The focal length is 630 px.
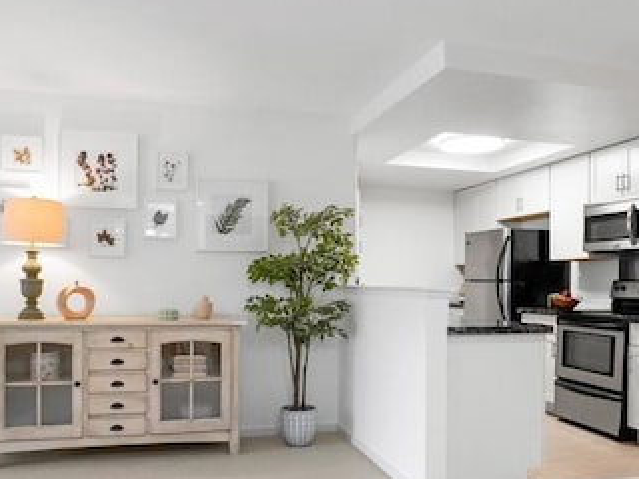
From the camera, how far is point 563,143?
4577 mm

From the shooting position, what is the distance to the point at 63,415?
3.53m

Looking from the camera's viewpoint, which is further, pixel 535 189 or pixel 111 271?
pixel 535 189

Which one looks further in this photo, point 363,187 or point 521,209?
point 363,187

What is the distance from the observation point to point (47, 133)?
13.1 ft

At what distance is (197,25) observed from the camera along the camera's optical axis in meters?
2.92

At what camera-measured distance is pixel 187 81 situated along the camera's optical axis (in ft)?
12.1

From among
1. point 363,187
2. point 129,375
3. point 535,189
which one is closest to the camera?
point 129,375

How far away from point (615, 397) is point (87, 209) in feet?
11.9

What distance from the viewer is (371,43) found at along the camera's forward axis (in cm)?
308

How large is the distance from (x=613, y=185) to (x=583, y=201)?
0.33 metres

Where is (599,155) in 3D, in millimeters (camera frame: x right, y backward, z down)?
(2122, -4773, -629)

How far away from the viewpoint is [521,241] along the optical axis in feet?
18.1

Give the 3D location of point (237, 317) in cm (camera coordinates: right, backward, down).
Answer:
(-54, -419, 52)

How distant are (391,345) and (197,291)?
1.43 meters

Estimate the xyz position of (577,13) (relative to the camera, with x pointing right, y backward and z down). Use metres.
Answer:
(1.10, -2.73, -0.96)

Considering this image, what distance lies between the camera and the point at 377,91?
150 inches

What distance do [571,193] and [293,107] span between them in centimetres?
241

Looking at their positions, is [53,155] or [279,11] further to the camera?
[53,155]

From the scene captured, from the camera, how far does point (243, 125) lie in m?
4.30

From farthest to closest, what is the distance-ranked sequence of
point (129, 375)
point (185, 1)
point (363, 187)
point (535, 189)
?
point (363, 187)
point (535, 189)
point (129, 375)
point (185, 1)

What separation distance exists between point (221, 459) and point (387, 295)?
52.9 inches

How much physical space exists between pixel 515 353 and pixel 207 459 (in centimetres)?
183
